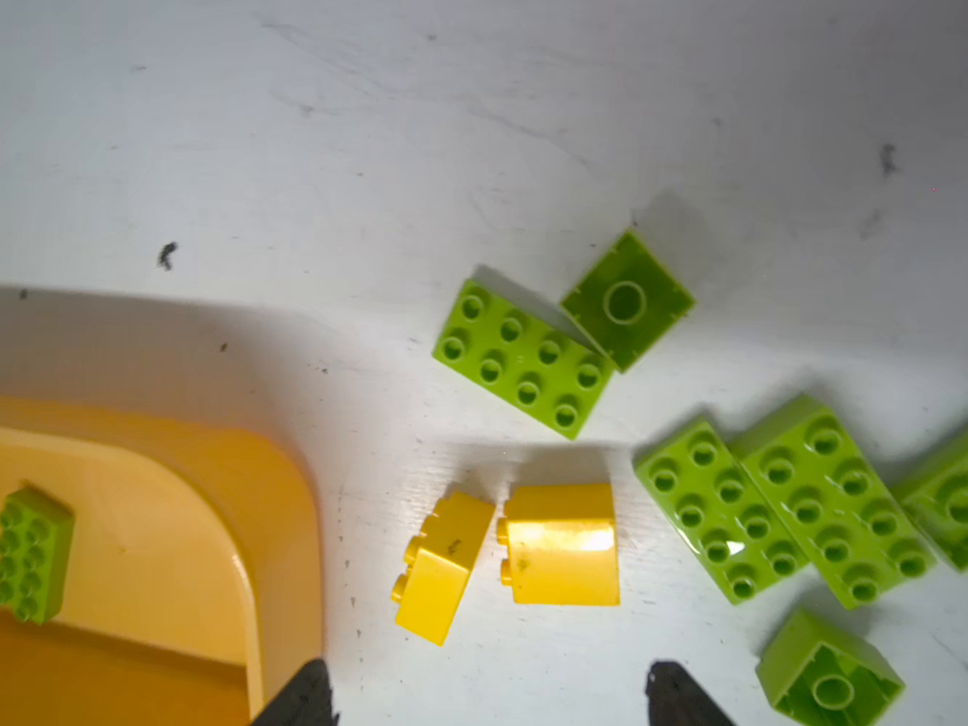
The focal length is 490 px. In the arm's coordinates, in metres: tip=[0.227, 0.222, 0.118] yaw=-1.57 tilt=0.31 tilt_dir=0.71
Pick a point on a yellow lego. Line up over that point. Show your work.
Yellow lego: pixel (556, 527)
Spot straight below the gripper: (529, 492)
Error right in the image: about 0.011 m
Error up in the image: about -0.007 m
Image right, in the arm's axes = (cos(yaw), sin(yaw)) = (cos(-1.57), sin(-1.57)) = (0.001, -1.000)
Image up, in the arm's axes = (-sin(yaw), cos(yaw)) = (1.000, 0.001)
Move = error right * image right + error up * image up = 0.011 * (0.001, -1.000) + (-0.007) * (1.000, 0.001) = (-0.007, -0.011) m
Goal = tip + move = (0.227, 0.222) + (-0.007, -0.011) = (0.220, 0.211) m
Length of the move = sqrt((-0.007)^2 + (-0.011)^2) = 0.013 m
Lined up before moving (within 0.02 m)? 0.013 < 0.02, so yes
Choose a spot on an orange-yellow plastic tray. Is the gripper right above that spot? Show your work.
Orange-yellow plastic tray: pixel (77, 717)
Spot straight below the gripper: (529, 492)
Error right in the image: about -0.210 m
Error up in the image: about -0.119 m
Image right, in the arm's axes = (cos(yaw), sin(yaw)) = (cos(-1.57), sin(-1.57)) = (0.001, -1.000)
Image up, in the arm's axes = (-sin(yaw), cos(yaw)) = (1.000, 0.001)
Move = error right * image right + error up * image up = -0.210 * (0.001, -1.000) + (-0.119) * (1.000, 0.001) = (-0.119, 0.210) m
Goal = tip + move = (0.227, 0.222) + (-0.119, 0.210) = (0.108, 0.432) m
Length of the move = sqrt((-0.119)^2 + 0.210^2) = 0.241 m
Lined up (within 0.02 m)? 0.241 >= 0.02, so no
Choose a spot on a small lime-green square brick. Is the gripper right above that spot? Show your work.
Small lime-green square brick: pixel (34, 518)
Spot straight below the gripper: (529, 492)
Error right in the image: about -0.248 m
Error up in the image: about -0.038 m
Image right, in the arm's axes = (cos(yaw), sin(yaw)) = (cos(-1.57), sin(-1.57)) = (0.001, -1.000)
Image up, in the arm's axes = (-sin(yaw), cos(yaw)) = (1.000, 0.001)
Move = error right * image right + error up * image up = -0.248 * (0.001, -1.000) + (-0.038) * (1.000, 0.001) = (-0.038, 0.248) m
Goal = tip + move = (0.227, 0.222) + (-0.038, 0.248) = (0.189, 0.470) m
Length of the move = sqrt((-0.038)^2 + 0.248^2) = 0.251 m
Lined up (within 0.02 m)? 0.251 >= 0.02, so no
